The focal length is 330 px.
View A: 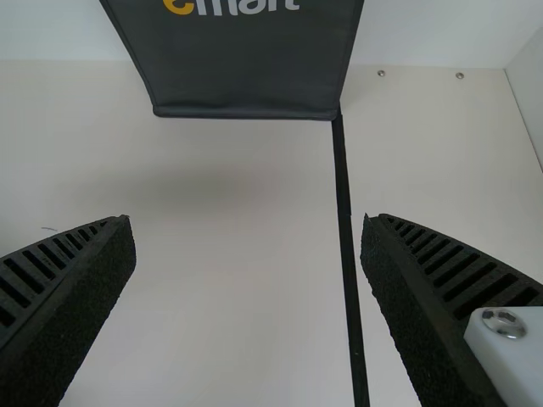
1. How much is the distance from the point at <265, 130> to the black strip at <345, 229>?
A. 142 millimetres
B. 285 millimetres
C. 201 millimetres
C
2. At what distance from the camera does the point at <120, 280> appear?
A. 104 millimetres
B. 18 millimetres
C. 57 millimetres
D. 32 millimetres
A
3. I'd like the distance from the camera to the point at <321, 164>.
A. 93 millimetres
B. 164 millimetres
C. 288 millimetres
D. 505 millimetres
D
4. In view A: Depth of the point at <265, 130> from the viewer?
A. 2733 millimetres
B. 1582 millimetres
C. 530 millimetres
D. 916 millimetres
C
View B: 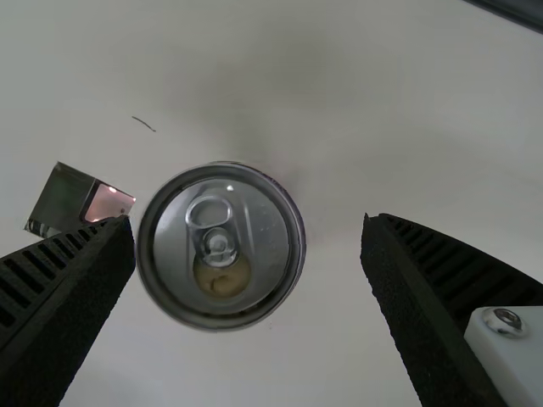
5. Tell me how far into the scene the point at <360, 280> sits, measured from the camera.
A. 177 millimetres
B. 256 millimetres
B
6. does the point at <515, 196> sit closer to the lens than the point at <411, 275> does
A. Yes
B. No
B
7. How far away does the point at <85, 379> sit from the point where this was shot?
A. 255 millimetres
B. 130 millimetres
A
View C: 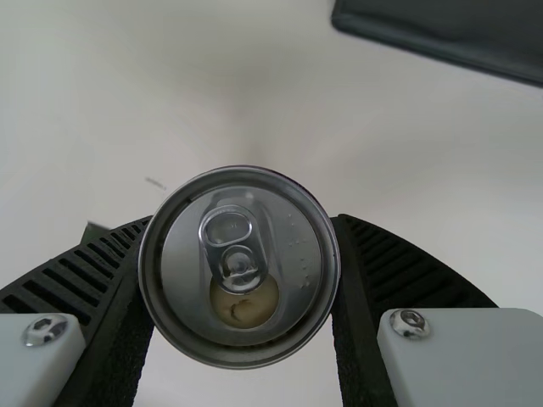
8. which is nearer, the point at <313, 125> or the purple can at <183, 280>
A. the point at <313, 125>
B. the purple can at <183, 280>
B
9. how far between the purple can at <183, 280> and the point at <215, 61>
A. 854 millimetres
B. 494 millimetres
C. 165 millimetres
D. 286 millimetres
D
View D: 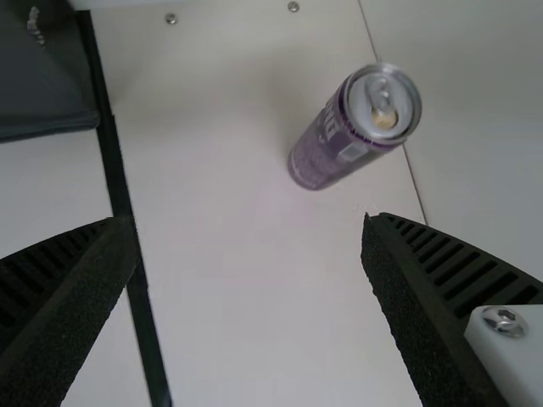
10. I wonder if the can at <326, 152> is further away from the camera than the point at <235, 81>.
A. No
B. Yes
A
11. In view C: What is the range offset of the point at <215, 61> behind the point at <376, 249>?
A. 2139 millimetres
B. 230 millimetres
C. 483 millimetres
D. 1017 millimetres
B
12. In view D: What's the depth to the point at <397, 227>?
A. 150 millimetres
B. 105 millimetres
B
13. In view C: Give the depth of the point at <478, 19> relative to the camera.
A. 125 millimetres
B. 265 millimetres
B
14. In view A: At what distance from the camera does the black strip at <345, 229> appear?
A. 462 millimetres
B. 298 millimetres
A
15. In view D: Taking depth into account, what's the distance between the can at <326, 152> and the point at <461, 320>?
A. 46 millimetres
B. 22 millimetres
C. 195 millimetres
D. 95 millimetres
C
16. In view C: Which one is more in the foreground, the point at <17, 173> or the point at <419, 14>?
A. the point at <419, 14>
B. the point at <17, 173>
A
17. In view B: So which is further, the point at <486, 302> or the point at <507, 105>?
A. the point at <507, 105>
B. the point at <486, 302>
A
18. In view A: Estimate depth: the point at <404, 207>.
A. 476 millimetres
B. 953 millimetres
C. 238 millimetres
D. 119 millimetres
A
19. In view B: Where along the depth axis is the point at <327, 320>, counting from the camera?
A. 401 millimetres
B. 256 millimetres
B
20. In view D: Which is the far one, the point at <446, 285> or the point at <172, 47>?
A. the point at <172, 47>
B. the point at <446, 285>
A
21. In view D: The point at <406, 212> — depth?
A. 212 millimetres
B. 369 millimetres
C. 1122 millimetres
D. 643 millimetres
B
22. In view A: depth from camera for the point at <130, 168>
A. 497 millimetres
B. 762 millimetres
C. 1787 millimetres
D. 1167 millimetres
A
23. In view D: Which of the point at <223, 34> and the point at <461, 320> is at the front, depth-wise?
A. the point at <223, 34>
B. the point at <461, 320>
B
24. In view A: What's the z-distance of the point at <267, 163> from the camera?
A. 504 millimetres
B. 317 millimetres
A
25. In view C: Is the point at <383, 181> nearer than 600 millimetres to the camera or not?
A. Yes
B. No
A
